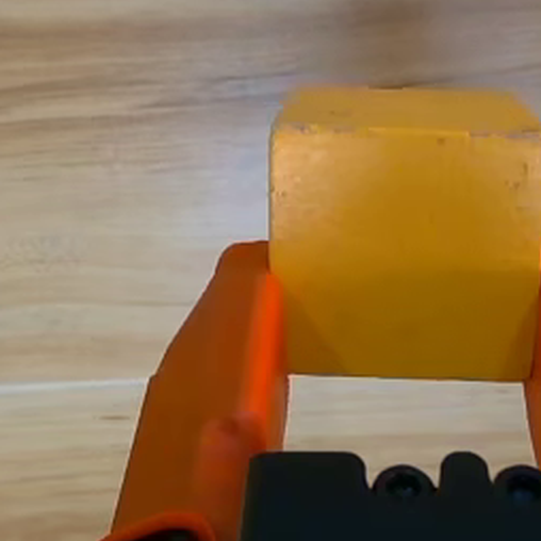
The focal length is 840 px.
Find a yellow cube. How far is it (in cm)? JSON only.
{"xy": [407, 194], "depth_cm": 12.5}
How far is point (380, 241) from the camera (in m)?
0.127
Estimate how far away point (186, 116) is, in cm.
26.8
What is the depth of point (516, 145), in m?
0.122
